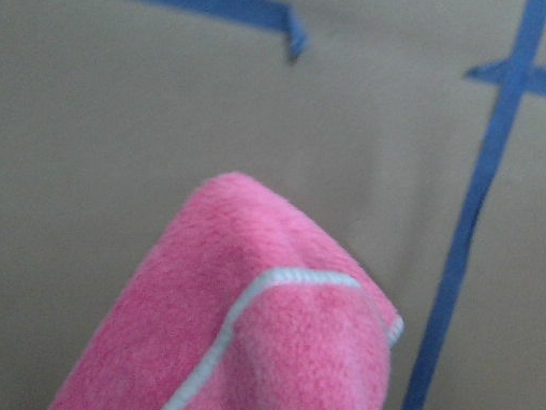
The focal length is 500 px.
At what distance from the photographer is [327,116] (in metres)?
0.179

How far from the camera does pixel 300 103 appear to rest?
0.579 ft

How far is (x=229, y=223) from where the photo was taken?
166 millimetres

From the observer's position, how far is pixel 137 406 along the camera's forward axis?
15.6 cm

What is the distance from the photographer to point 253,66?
0.564 ft

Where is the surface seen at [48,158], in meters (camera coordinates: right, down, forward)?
(-0.076, -0.016, 0.170)

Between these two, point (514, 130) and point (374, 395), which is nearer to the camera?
point (374, 395)

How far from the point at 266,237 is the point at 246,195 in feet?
0.063

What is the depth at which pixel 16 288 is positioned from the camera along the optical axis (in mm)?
177

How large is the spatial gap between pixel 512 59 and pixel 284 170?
93mm

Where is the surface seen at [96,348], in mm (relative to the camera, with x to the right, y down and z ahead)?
(-62, 51, 174)

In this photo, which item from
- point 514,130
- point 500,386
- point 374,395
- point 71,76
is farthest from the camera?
point 500,386

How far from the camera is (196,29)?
167mm

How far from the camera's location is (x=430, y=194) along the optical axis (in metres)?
0.190

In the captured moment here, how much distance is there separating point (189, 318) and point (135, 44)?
0.301 feet

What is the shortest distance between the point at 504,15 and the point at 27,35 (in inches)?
6.44

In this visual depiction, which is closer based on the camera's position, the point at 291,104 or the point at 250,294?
the point at 250,294

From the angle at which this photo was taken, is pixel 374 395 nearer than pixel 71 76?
Yes

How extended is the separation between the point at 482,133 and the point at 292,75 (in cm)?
7.5

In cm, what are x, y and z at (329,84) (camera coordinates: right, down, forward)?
(2.0, -4.3, 17.6)

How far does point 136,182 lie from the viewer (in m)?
0.175

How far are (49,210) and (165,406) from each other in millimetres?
78

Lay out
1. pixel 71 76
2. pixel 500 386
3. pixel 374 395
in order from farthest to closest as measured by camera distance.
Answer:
pixel 500 386
pixel 71 76
pixel 374 395
